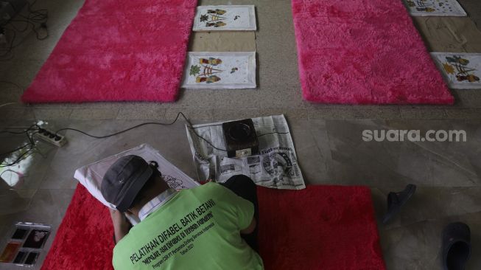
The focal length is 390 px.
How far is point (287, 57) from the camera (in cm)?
276.5
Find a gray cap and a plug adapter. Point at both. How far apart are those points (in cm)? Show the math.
Gray cap: at (125, 181), depth ≈ 143.6 cm
Plug adapter: at (51, 137), depth ≈ 227.7 cm
Difference in the image plane ≈ 70.3 cm
Depth difference = 227.7 − 143.6 = 84.1 cm
Straight-line distance = √(difference in the image plane² + depth difference²) = √(70.3² + 84.1²) = 109.6 cm
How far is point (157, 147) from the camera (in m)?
2.267
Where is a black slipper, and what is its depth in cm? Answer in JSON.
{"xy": [398, 201], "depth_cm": 191.1}
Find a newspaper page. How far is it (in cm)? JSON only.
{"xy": [252, 167], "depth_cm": 215.6}
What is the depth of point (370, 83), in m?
2.546
